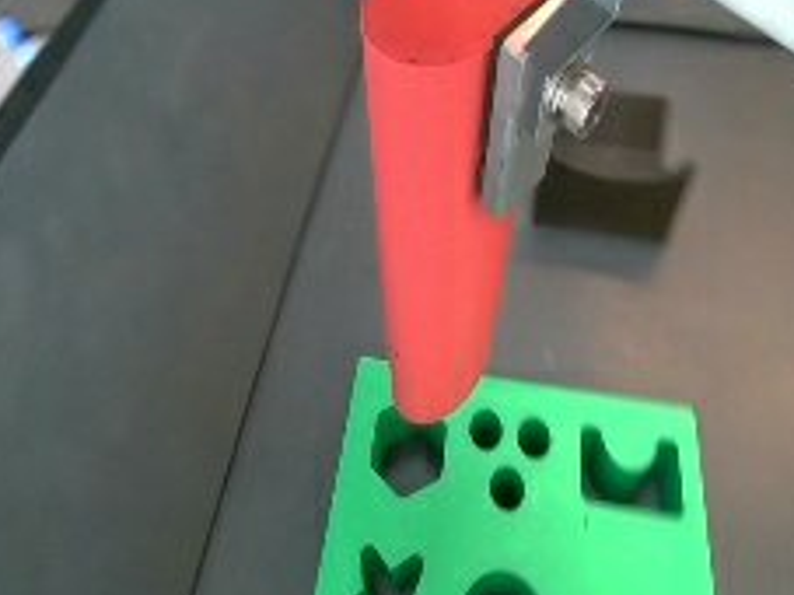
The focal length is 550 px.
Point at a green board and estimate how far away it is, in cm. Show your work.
Location: (585, 512)
Edge pixels: (330, 519), (704, 519)
Size in pixels = 704 - 330 = 374 px
Actual size ≈ 22.9 cm
Depth = focal length * actual size / size in pixels = 550 * 22.9 / 374 = 33.7 cm
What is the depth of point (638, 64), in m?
0.590
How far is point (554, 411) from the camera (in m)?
0.367
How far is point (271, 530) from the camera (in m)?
0.392
